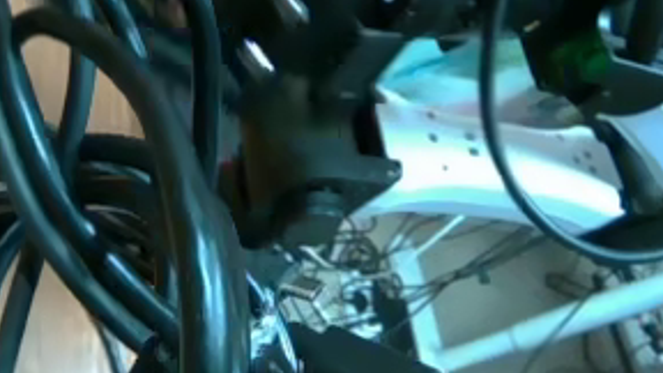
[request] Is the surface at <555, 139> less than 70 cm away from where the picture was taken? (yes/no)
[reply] Yes
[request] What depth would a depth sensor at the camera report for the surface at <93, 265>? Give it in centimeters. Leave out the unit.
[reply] 12.1
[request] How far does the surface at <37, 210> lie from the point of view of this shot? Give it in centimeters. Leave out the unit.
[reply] 11.8
